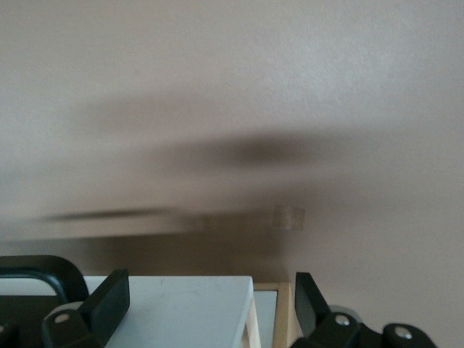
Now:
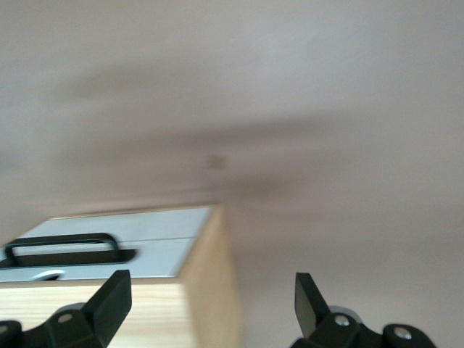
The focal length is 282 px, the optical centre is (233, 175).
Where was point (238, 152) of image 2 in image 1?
[324, 206]
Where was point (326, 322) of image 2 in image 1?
on the gripper
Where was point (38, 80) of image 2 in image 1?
[14, 91]
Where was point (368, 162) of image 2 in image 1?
out of view
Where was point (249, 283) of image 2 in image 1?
out of view
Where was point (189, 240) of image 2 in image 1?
out of view
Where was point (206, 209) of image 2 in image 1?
[271, 304]
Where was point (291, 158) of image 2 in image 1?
[422, 218]
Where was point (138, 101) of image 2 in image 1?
[161, 122]
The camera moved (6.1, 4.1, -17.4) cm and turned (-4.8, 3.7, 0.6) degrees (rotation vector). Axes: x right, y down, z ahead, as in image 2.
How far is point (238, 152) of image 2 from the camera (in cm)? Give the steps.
In image 1: (324, 206)
Lens distortion: small
With the camera's turn undone = (324, 206) rotated by (4.8, -3.7, -0.6) degrees = (304, 181)
Disparity in x = 304 - 238 = 66 px
Pixels from centre = 304 - 233 = 71 px
Depth = (focal length × move right - pixels from centre × move ahead) / disparity = (282 × 6.1 - 71 × (-17.4)) / 66 = (1720.2 - (-1235.4)) / 66 = 2955.6 / 66 = 44.8 cm
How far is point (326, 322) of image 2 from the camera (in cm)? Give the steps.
In image 1: it moves with the camera, so can't triangulate
Depth ≈ 10.3 cm
